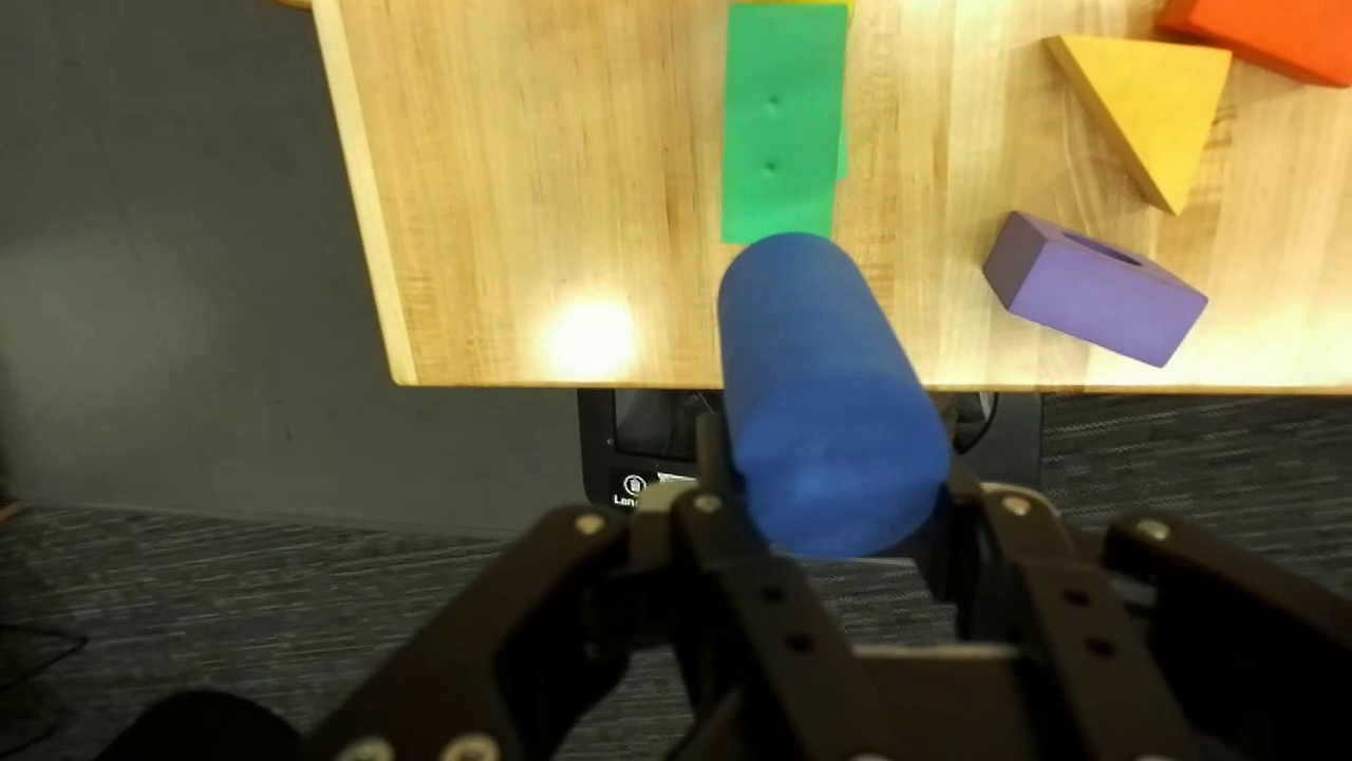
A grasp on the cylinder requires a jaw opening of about 3.9 centimetres.
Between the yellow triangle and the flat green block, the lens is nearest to the flat green block.
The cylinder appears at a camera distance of 13.8 centimetres.
